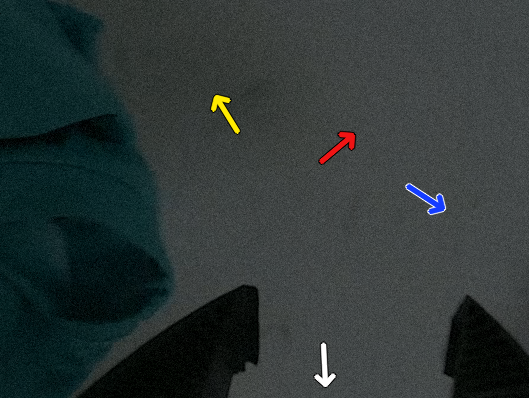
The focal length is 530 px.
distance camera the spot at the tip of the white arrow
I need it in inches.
8.0 inches.
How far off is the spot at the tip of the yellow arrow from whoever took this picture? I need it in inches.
7.9 inches.
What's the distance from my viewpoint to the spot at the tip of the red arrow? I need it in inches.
7.9 inches.
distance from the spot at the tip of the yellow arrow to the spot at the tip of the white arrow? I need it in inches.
4.6 inches.
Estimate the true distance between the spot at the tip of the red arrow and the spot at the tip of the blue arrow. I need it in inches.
1.7 inches.
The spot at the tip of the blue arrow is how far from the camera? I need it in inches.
7.9 inches.
